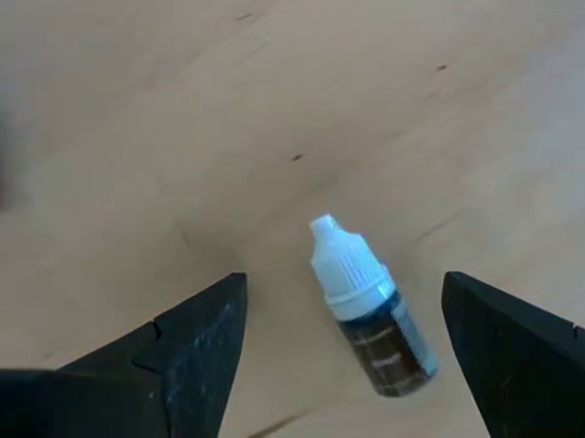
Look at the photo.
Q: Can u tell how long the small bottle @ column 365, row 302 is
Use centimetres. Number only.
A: 6
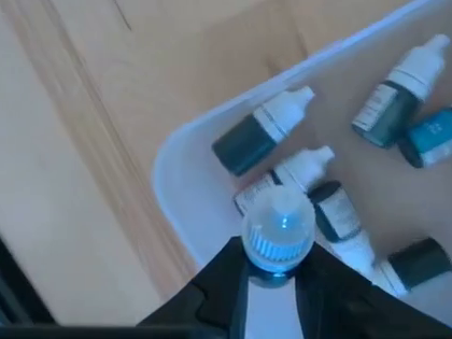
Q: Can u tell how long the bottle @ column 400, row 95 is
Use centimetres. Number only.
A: 5
